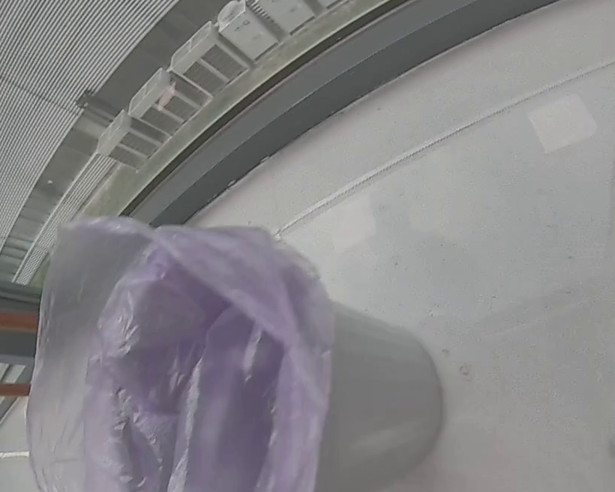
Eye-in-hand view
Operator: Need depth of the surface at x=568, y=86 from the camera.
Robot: It's 370 mm away.
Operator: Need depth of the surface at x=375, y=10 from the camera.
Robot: It's 516 mm away.
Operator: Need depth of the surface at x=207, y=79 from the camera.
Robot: It's 616 mm away.
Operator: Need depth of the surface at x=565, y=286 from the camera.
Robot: It's 310 mm away.
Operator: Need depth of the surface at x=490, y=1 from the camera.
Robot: It's 432 mm away.
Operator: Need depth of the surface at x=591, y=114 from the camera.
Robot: It's 343 mm away.
